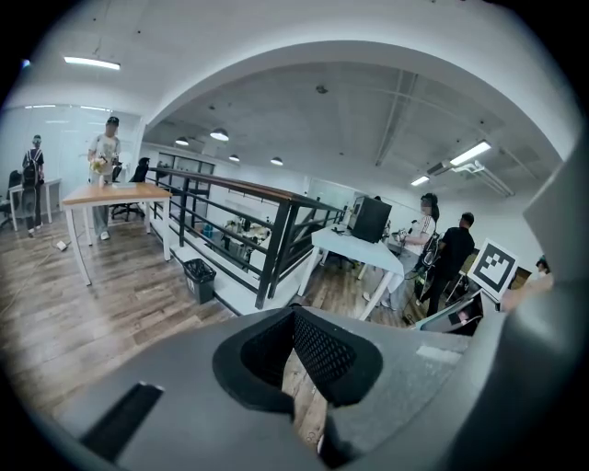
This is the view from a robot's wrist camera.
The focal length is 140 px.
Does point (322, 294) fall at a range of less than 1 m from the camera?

No

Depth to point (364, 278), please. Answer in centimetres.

Its depth is about 234.7 cm.

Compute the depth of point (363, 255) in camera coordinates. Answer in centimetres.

That's 112.9 cm.

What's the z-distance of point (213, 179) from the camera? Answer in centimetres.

Its depth is about 102.7 cm.

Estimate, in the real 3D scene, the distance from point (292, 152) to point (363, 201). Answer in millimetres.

My estimate is 5976 mm.

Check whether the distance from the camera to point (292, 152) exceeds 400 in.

No

